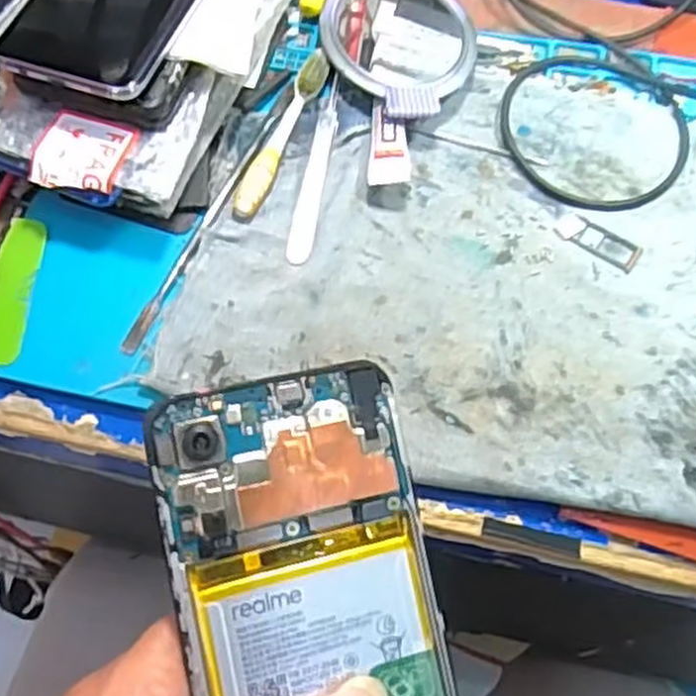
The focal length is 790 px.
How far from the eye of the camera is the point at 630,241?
1.236 feet

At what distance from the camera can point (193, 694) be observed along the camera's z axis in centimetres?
20.4

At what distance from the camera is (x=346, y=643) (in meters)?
0.215

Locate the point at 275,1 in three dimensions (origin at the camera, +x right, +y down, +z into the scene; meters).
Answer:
(-0.037, -0.178, 0.400)

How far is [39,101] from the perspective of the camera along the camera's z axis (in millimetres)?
356

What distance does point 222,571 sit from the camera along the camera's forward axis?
20.9 centimetres

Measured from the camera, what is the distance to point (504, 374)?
0.345 metres

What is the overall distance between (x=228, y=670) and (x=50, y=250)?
228 millimetres

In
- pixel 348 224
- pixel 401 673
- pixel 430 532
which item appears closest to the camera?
pixel 401 673

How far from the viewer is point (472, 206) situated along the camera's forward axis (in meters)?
0.383

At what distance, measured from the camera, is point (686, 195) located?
39.0 cm

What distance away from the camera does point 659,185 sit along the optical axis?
1.283ft

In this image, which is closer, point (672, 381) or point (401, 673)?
point (401, 673)

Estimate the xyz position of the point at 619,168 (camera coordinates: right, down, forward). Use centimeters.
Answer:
(13.6, -9.0, 39.6)

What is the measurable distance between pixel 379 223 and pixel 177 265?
9.8 cm

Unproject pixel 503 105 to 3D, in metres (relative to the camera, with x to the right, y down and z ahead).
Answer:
(0.080, -0.125, 0.406)

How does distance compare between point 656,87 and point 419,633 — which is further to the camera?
point 656,87

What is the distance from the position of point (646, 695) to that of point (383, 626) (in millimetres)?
400

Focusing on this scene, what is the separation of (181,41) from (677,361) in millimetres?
264

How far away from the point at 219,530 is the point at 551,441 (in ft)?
0.567

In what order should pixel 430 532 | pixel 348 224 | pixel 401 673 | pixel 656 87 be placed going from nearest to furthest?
pixel 401 673
pixel 430 532
pixel 348 224
pixel 656 87

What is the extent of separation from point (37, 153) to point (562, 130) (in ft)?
0.841
